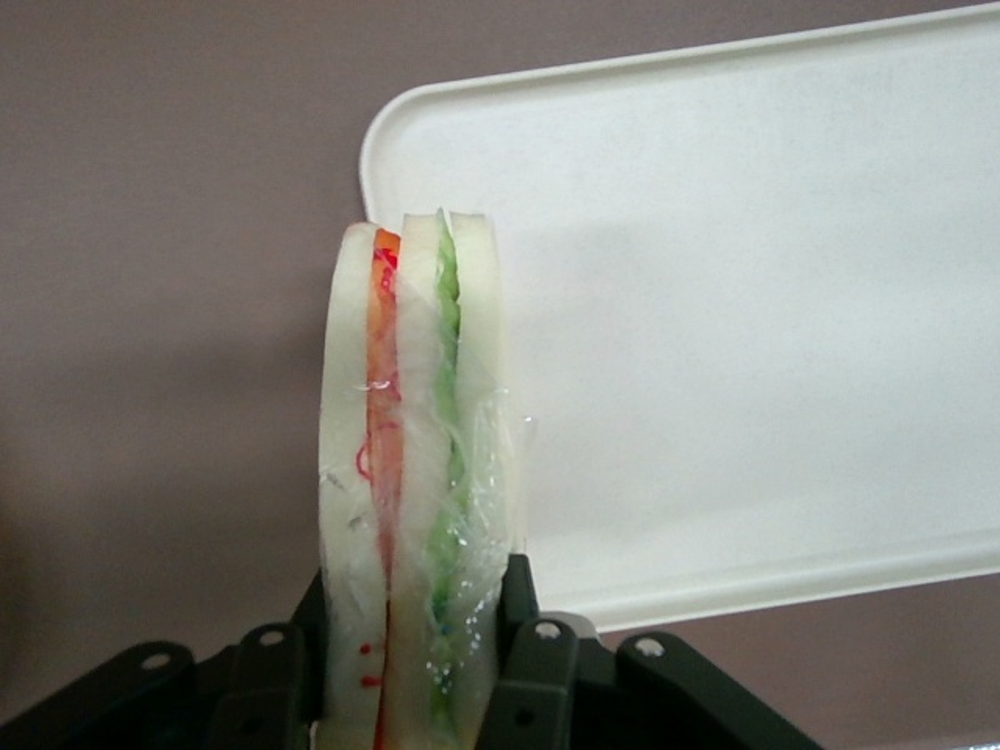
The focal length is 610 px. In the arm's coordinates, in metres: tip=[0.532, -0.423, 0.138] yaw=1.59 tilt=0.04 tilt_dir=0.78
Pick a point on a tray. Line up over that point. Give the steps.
Tray: at (749, 313)
Spot straight below the gripper: (459, 577)
Offset right in the image: about 0.134 m
Offset up in the image: about 0.059 m
Image right, in the arm's axes = (cos(yaw), sin(yaw)) = (cos(1.59), sin(1.59)) = (-0.019, 1.000)
Image up, in the arm's axes = (-sin(yaw), cos(yaw)) = (-1.000, -0.019)
Move = offset right * image right + offset up * image up = 0.134 * (-0.019, 1.000) + 0.059 * (-1.000, -0.019) = (-0.062, 0.133) m
Goal = tip + move = (0.532, -0.423) + (-0.062, 0.133) = (0.470, -0.290) m
Length of the move = sqrt((-0.062)^2 + 0.133^2) = 0.147 m
Lined up before the move (within 0.02 m)? 0.147 >= 0.02, so no
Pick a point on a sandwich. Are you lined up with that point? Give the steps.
Sandwich: at (410, 469)
Spot straight below the gripper: (459, 577)
Offset right in the image: about -0.008 m
Offset up in the image: about 0.041 m
Image right, in the arm's axes = (cos(yaw), sin(yaw)) = (cos(1.59), sin(1.59)) = (-0.019, 1.000)
Image up, in the arm's axes = (-sin(yaw), cos(yaw)) = (-1.000, -0.019)
Move = offset right * image right + offset up * image up = -0.008 * (-0.019, 1.000) + 0.041 * (-1.000, -0.019) = (-0.041, -0.009) m
Goal = tip + move = (0.532, -0.423) + (-0.041, -0.009) = (0.491, -0.432) m
Length of the move = sqrt((-0.041)^2 + (-0.009)^2) = 0.042 m
Lined up (within 0.02 m)? 0.042 >= 0.02, so no
